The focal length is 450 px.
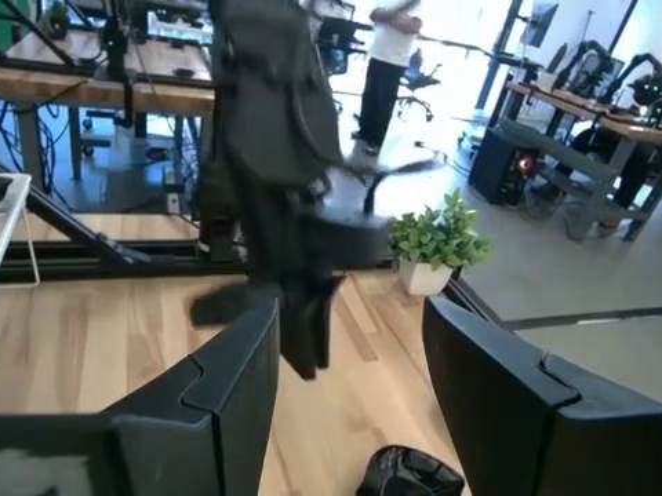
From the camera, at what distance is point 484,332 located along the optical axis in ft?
0.281

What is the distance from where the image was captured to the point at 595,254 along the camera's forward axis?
318.0cm

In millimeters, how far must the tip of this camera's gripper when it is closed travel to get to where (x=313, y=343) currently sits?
248

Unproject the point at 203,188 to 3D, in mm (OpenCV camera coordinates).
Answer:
(-172, -81, 598)

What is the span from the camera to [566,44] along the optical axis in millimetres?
3603

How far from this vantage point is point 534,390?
0.211ft

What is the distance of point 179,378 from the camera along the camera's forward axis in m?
0.066

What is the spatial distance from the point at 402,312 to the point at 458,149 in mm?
4211

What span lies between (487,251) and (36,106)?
1.410m

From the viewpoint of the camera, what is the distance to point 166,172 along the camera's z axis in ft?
8.626

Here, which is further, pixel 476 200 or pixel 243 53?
pixel 476 200

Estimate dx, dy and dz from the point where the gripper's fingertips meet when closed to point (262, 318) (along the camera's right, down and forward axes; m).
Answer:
(-0.022, -0.003, -0.017)

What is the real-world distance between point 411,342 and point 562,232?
10.602 ft

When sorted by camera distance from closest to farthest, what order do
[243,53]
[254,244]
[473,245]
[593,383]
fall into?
[593,383], [243,53], [254,244], [473,245]

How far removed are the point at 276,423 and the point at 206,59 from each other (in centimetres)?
188.2

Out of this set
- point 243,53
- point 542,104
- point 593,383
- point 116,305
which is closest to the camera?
point 593,383

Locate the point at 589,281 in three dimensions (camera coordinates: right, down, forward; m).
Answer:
(1.605, 0.210, 2.815)

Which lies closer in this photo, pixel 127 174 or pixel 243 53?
pixel 243 53

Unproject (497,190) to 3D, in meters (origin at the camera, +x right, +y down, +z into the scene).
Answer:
(1.309, -0.453, 3.570)

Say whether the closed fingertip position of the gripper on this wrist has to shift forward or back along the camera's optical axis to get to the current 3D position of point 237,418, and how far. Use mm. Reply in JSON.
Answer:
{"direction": "back", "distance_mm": 41}

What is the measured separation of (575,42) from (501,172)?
1286 millimetres

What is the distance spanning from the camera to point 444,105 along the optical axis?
4997mm

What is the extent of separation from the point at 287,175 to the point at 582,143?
3.758 metres

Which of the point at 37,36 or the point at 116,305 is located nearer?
the point at 116,305

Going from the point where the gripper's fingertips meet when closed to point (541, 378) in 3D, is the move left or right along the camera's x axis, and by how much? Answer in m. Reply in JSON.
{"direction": "right", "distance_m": 0.024}

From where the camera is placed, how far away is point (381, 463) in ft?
1.422

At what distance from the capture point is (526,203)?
3675 millimetres
